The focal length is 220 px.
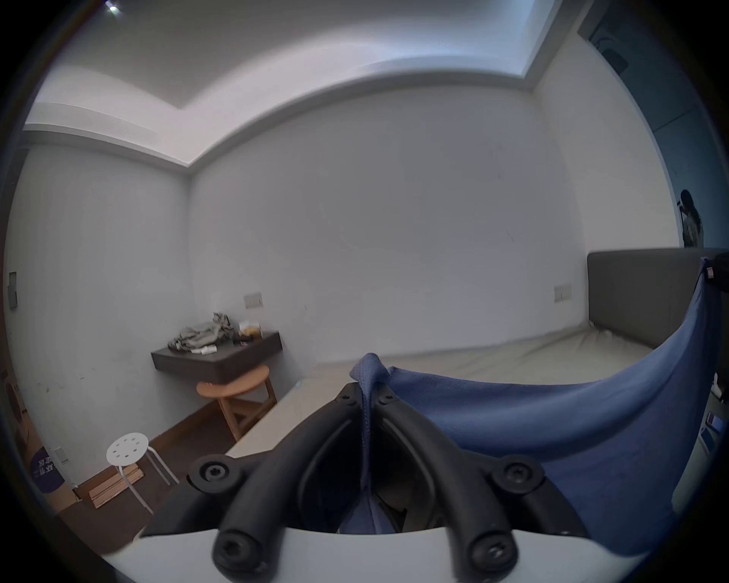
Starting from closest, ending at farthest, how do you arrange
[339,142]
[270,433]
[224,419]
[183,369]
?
[270,433] < [183,369] < [339,142] < [224,419]

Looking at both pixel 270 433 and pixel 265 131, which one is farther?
pixel 265 131

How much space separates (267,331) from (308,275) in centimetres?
54.8

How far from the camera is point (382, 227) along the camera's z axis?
4.128 feet

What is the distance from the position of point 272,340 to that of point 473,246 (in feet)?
4.72

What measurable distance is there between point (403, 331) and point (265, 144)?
1761 mm

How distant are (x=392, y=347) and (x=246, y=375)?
88.8cm

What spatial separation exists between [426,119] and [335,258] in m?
1.15

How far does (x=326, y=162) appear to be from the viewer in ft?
4.18

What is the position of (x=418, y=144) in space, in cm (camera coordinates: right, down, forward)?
(34.4, -95.5, 115.0)

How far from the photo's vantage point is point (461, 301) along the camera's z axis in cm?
121.3

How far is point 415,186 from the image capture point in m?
1.19

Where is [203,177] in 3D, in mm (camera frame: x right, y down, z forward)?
(-1566, -1112, 1509)

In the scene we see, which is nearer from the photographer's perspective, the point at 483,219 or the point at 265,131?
the point at 483,219

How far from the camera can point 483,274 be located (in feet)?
3.84

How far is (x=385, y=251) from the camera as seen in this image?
127.0 cm

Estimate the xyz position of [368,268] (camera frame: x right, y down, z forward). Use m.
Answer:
(0.019, -0.145, 1.302)

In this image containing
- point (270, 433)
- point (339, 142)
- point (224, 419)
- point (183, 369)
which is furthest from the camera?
point (224, 419)

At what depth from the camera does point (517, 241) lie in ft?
3.62

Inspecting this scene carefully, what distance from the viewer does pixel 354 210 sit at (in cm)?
127.9

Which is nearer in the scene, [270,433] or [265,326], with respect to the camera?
[270,433]

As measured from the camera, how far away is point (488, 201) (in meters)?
1.11

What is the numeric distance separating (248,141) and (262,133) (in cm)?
14.8
